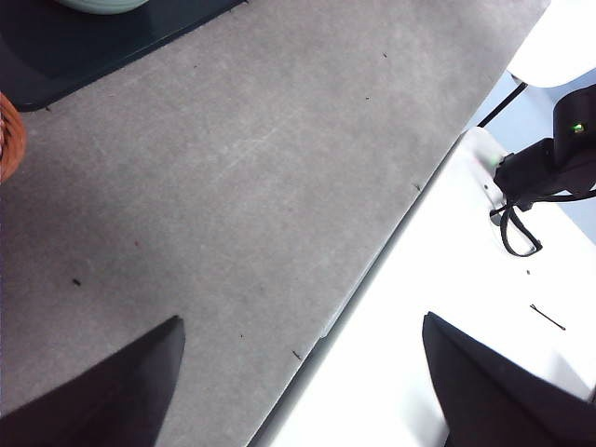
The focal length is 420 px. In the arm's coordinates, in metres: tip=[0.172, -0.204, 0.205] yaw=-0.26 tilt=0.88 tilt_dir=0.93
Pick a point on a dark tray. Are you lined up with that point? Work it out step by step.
Dark tray: pixel (57, 48)
Where the gripper would land, going straight down: (190, 379)
Error right in the picture ≈ -0.122 m
Error up in the picture ≈ 0.216 m
Picture right, in the arm's axes = (cos(yaw), sin(yaw)) = (cos(-0.26), sin(-0.26)) = (0.966, -0.257)
Picture up, in the arm's axes = (-sin(yaw), cos(yaw)) = (0.257, 0.966)
Move = error right × picture right + error up × picture up = -0.122 × (0.966, -0.257) + 0.216 × (0.257, 0.966) = (-0.062, 0.240) m
Goal = tip + move = (0.172, -0.204) + (-0.062, 0.240) = (0.110, 0.036) m
Distance to move = √((-0.062)² + 0.240²) = 0.248 m
Lined up (within 0.02 m)? 0.248 ≥ 0.02, so no
